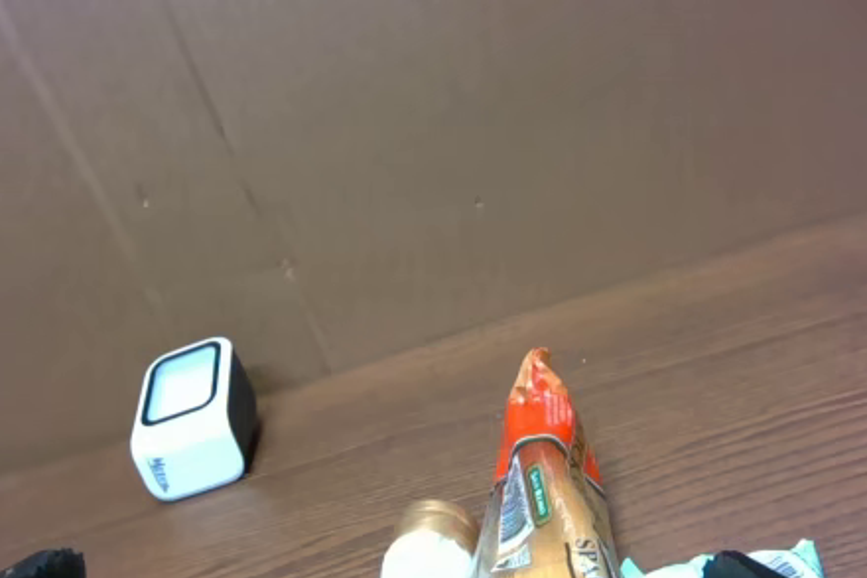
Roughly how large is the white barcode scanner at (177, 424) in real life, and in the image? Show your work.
Physical span ~ 11.3 cm
Edge pixels: (131, 440), (255, 399)
Span in the image = sqrt((255 - 131)**2 + (440 - 399)**2) = 131 px
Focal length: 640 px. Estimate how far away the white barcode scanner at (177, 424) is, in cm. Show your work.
Distance from the camera = focal length * physical span / span in the image = 640 * 11.3 / 131 = 55.2 cm
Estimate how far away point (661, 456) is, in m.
0.380
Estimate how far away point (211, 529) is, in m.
0.486
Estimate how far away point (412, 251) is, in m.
0.617
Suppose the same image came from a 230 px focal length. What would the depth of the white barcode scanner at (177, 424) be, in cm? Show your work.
Distance from the camera = focal length * physical span / span in the image = 230 * 11.3 / 131 = 19.8 cm
